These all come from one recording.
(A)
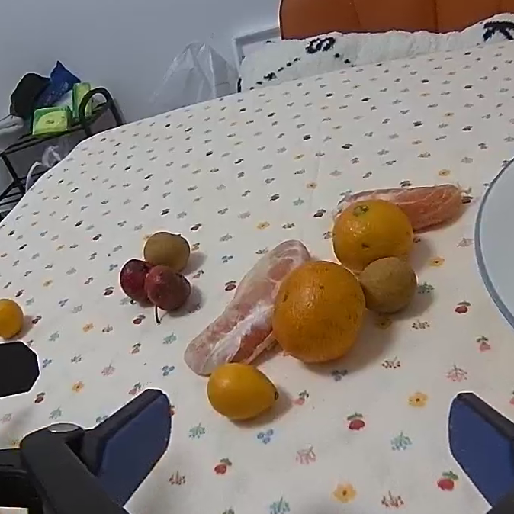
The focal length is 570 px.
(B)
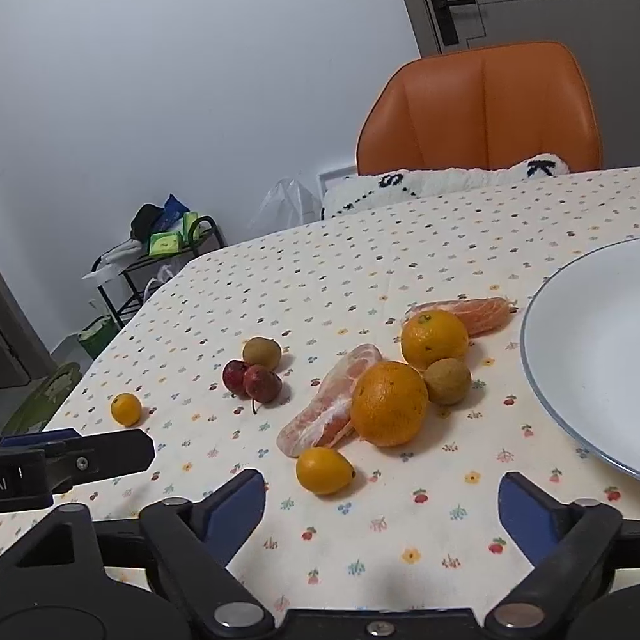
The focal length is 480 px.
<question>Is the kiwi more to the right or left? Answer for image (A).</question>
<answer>right</answer>
